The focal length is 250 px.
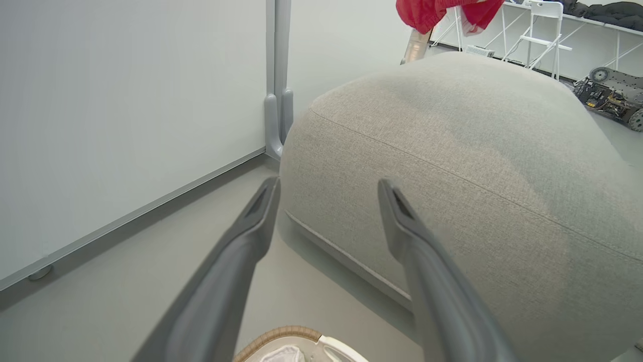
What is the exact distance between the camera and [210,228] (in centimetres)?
57.0

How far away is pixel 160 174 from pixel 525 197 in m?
0.621

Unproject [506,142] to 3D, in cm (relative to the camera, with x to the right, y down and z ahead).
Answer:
(25.2, -3.9, 33.0)

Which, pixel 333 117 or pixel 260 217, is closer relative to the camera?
pixel 260 217

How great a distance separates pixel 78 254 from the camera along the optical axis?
468 millimetres

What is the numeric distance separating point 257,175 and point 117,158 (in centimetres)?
36.7

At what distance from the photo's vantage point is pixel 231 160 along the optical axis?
0.656 meters

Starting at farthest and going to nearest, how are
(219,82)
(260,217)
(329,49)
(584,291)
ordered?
(329,49)
(219,82)
(584,291)
(260,217)

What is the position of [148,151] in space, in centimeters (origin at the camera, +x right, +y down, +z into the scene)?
(-33.9, -3.7, 46.2)

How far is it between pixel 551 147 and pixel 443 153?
168 mm

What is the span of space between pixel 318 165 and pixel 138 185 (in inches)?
14.72

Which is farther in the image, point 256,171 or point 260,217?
point 256,171

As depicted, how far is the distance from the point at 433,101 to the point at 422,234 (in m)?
0.387

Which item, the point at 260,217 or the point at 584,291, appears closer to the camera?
the point at 260,217

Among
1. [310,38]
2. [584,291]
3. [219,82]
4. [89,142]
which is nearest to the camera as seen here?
[584,291]

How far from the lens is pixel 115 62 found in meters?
0.359

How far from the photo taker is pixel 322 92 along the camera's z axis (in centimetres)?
87.7

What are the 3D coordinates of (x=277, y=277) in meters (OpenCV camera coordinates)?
(-0.096, 0.220, 0.499)

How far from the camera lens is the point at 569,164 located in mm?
308

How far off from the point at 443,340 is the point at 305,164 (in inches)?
14.27

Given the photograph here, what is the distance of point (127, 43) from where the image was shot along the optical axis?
0.363 m

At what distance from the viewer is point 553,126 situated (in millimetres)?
393

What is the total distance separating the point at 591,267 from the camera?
0.803 feet
